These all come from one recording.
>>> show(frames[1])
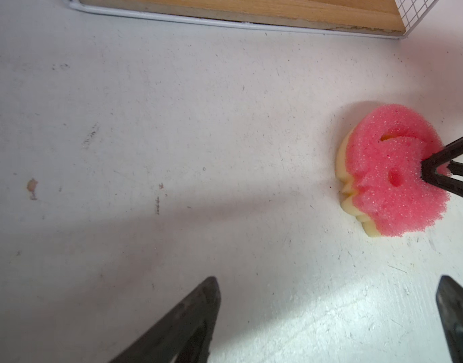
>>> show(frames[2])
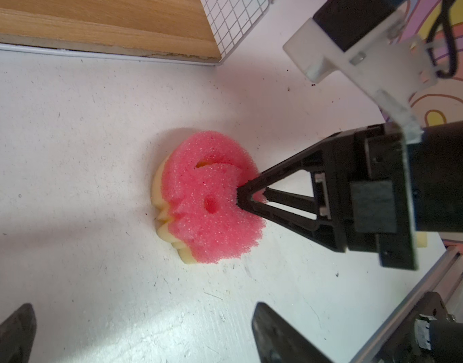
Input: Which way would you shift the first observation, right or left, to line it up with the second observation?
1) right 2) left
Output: 2) left
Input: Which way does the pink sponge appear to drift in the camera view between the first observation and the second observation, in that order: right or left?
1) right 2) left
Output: 2) left
